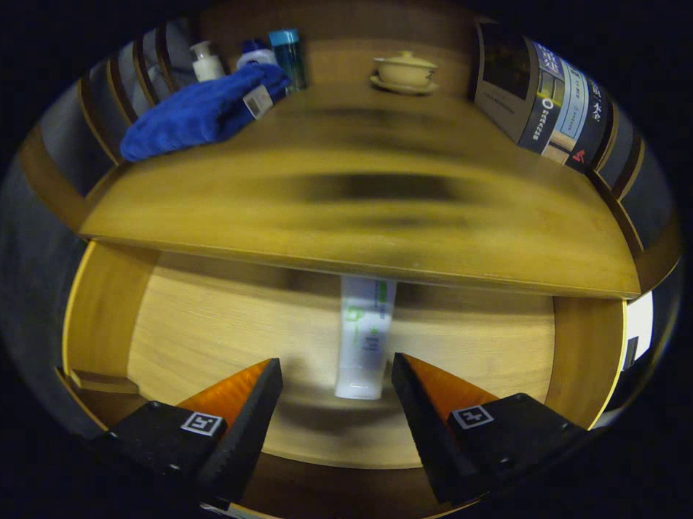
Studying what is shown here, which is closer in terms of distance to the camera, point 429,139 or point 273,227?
point 273,227

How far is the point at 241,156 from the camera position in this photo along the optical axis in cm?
15.4

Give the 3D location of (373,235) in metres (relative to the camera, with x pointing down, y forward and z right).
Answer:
(-0.013, 0.108, 0.013)

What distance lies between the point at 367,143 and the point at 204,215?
123 mm

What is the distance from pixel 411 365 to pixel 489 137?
229mm

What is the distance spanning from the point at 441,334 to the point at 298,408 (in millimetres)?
127

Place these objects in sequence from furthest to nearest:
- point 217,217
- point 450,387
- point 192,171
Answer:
1. point 192,171
2. point 217,217
3. point 450,387

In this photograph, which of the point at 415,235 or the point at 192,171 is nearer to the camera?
the point at 415,235

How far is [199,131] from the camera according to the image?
14.1 centimetres

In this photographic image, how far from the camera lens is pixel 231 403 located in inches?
2.97

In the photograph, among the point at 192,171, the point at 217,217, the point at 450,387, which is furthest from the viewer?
the point at 192,171

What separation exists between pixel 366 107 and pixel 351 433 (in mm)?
338

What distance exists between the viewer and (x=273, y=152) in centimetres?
15.3

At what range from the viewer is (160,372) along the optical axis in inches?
6.05

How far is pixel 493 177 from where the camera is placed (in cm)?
13.2

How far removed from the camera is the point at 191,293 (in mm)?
186

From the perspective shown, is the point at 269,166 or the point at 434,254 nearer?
the point at 434,254

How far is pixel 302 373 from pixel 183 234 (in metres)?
0.14

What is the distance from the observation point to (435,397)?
81 mm

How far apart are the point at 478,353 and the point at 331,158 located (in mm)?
195

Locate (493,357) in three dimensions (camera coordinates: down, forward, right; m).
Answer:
(0.088, 0.148, 0.119)

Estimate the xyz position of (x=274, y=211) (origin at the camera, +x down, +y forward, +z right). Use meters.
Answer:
(-0.030, 0.120, -0.038)

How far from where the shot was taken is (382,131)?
16.4cm
